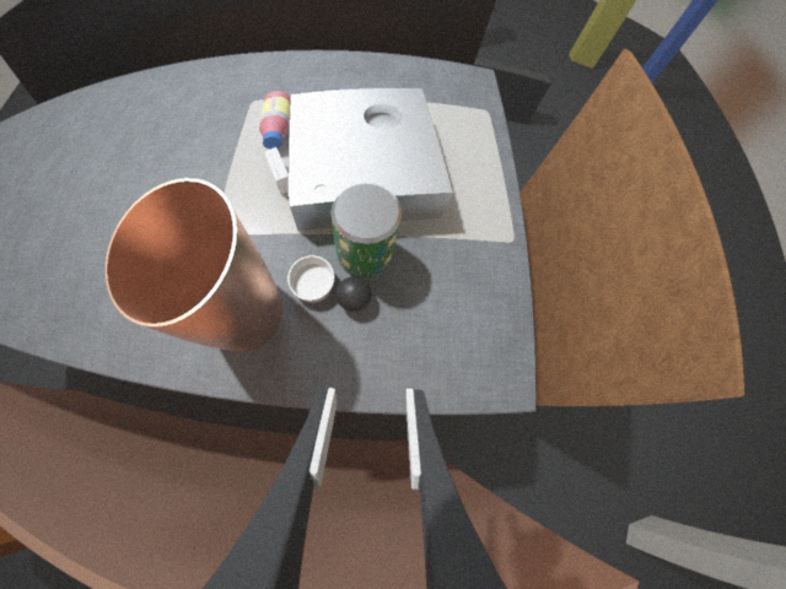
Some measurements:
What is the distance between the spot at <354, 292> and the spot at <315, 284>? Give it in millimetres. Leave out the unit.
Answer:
67
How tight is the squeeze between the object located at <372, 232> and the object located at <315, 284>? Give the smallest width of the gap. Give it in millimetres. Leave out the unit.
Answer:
14
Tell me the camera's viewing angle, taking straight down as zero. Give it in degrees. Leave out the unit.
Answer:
17
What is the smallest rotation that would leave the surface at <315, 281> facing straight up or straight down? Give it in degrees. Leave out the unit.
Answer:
0
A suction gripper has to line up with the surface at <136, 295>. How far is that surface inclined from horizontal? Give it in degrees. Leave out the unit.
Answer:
90
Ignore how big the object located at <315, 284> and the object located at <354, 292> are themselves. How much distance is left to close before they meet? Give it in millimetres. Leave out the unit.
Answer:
7
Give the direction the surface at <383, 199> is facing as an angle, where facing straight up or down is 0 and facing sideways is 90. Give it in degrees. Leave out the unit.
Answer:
1
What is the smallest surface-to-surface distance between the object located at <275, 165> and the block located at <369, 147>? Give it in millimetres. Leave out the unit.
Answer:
6
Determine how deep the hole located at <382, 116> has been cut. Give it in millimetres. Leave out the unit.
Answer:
19
